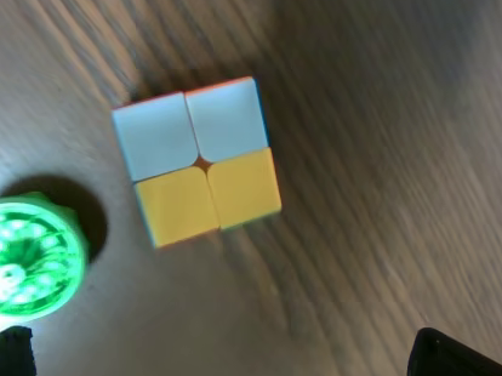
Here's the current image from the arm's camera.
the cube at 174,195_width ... 1 inch
